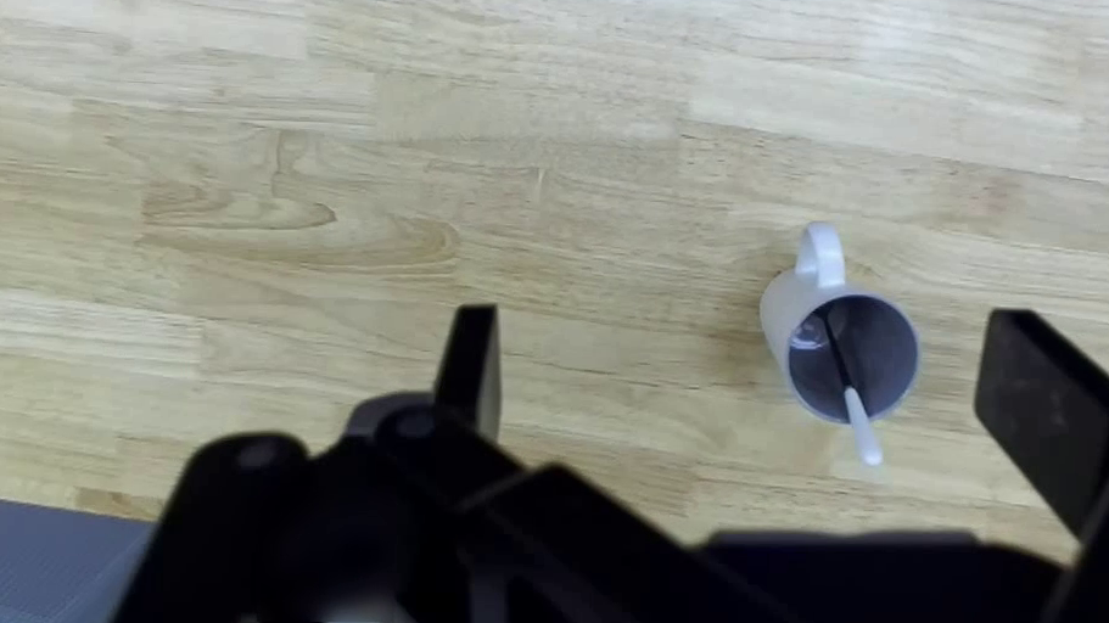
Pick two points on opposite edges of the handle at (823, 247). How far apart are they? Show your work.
True size: about 4.2 cm
Opposite edges: (818, 287), (827, 224)
Apparent size = sqrt((827 - 818)^2 + (287 - 224)^2) = 64 px
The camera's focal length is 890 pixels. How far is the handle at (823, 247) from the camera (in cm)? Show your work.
Depth = focal length * true size / apparent size = 890 * 4.2 / 64 = 58.4 cm
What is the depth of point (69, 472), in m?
0.706
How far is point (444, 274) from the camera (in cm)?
67.4
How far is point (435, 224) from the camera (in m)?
0.667
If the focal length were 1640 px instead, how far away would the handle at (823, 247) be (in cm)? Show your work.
Depth = focal length * true size / apparent size = 1640 * 4.2 / 64 = 107.6 cm
